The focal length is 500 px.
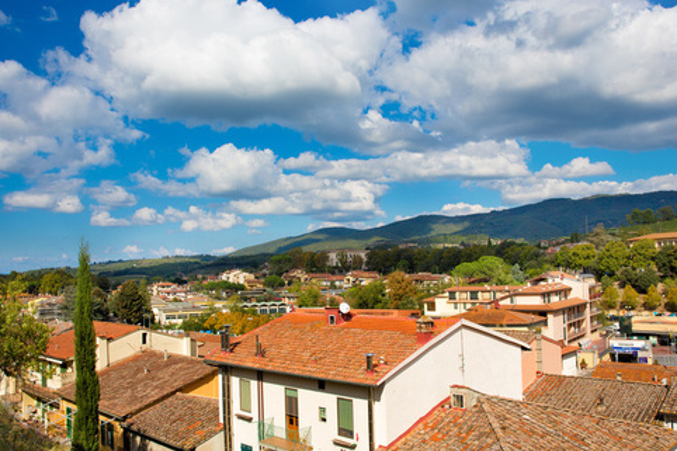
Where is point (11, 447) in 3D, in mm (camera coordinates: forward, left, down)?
(17007, 11250, 7667)

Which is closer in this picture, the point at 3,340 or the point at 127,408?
the point at 3,340

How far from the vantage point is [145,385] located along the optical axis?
87.4 ft

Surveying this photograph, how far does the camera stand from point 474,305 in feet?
254

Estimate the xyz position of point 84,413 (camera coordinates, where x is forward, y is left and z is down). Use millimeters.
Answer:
(16472, 8441, 6288)

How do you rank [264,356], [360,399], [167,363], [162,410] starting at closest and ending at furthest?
[360,399]
[264,356]
[162,410]
[167,363]

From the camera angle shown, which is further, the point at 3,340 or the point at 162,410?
the point at 162,410

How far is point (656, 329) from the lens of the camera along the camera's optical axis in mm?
74916

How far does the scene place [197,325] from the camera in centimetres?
7864

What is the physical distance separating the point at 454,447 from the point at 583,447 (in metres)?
3.95

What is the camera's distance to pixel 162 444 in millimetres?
21352

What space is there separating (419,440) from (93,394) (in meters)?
11.0

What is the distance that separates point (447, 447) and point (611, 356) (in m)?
52.2

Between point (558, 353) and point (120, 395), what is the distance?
28215mm

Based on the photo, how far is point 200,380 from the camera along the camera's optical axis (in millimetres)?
26255

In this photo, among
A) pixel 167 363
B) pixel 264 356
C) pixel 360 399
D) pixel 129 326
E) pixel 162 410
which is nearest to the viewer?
pixel 360 399

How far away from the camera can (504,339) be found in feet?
69.6

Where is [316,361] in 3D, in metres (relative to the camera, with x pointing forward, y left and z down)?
(18.10, 0.79, 4.99)

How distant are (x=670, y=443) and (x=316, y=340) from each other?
12.4m

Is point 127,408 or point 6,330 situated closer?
point 6,330

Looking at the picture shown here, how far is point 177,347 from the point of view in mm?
34028

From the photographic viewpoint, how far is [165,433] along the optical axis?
2146 centimetres

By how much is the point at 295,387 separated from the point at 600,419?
35.2ft
